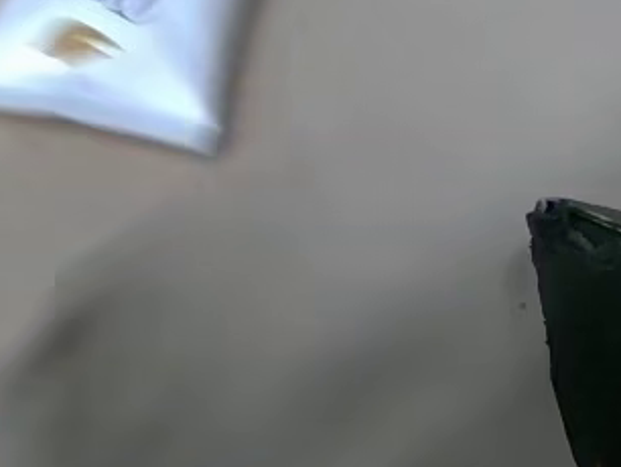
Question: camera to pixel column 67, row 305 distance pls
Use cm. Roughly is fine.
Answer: 12 centimeters or so.

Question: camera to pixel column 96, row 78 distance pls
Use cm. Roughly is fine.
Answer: 14 centimeters or so.

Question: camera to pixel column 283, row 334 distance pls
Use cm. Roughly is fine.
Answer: 12 centimeters or so.

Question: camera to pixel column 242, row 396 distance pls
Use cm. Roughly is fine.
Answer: 11 centimeters or so.

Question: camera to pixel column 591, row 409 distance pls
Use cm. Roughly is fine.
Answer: 9 centimeters or so.

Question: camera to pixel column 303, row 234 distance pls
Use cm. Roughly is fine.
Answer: 13 centimeters or so.

